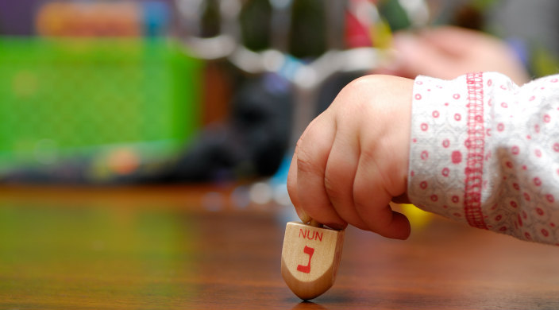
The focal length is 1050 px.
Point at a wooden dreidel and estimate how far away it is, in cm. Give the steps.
Pixel: (310, 258)
Edges: (305, 300), (314, 222)
Span in the image = sqrt((314 - 305)**2 + (300 - 222)**2) = 79 px
Physical span ~ 2.9 cm
Distance from the camera = focal length * physical span / span in the image = 1050 * 2.9 / 79 = 38.5 cm
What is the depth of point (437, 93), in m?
0.377
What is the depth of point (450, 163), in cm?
36.8
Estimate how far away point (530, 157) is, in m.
0.363
